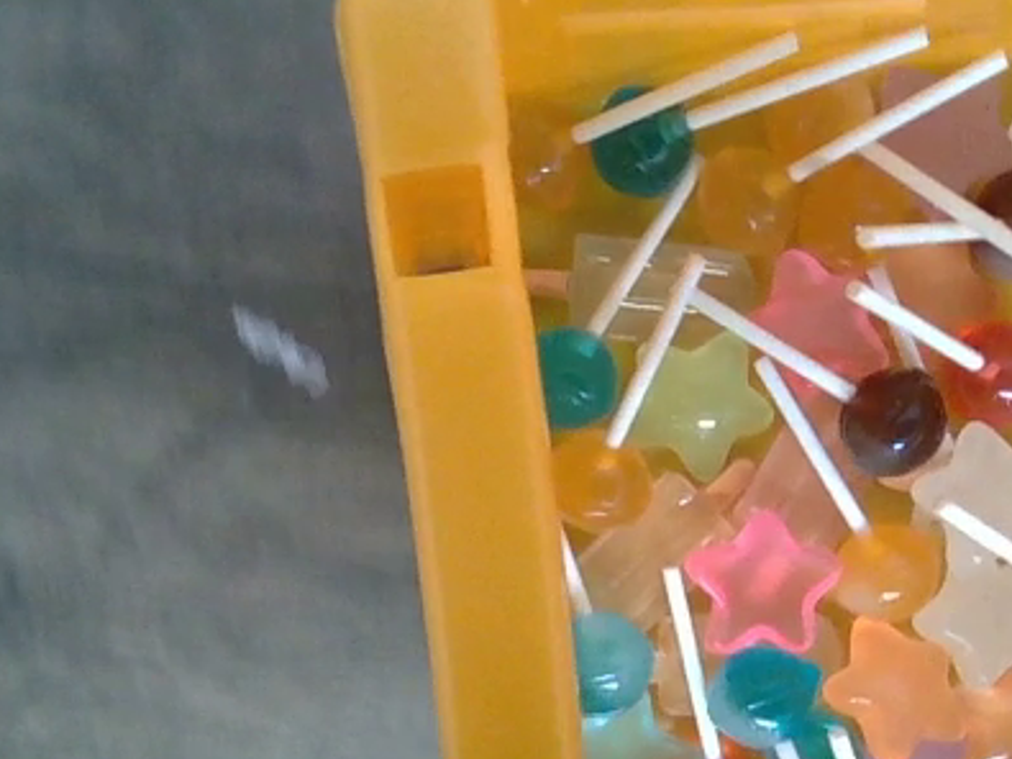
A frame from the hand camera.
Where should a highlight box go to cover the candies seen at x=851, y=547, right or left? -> Right.
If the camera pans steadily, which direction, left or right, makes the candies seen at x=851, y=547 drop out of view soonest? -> Left.
